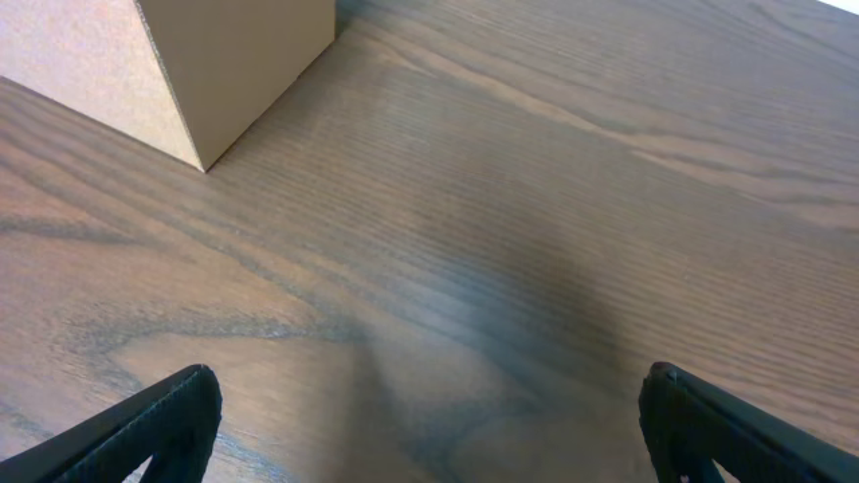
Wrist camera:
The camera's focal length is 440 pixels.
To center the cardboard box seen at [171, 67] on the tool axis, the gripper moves 0.10 m to the left and 0.06 m up.
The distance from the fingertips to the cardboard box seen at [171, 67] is 0.16 m.
